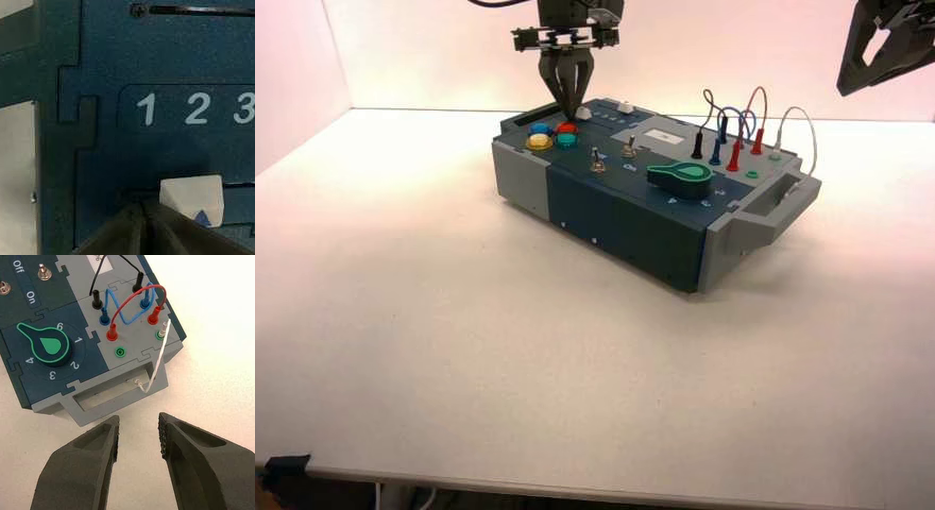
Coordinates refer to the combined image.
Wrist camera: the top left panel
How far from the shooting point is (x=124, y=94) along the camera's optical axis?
0.127 metres

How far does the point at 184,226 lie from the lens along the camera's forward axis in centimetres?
11.2

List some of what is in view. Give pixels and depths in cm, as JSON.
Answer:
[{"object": "bottom slider", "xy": [191, 198], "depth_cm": 13.6}]

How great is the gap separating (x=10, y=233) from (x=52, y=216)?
11.6 cm

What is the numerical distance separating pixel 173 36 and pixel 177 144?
0.109 feet

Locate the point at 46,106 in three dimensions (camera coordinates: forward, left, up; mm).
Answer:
(124, 22, 6)

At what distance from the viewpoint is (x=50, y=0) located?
0.112m

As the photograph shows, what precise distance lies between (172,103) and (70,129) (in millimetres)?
30

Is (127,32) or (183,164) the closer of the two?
(127,32)

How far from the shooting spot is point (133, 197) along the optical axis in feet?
0.473

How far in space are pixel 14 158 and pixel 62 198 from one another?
94 millimetres

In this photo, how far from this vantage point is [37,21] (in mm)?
114

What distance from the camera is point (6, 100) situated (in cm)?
12.1

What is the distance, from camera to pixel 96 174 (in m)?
0.137

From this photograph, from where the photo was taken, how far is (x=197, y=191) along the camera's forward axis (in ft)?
0.451

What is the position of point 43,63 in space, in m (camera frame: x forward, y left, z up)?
(0.118, 0.021, 0.016)
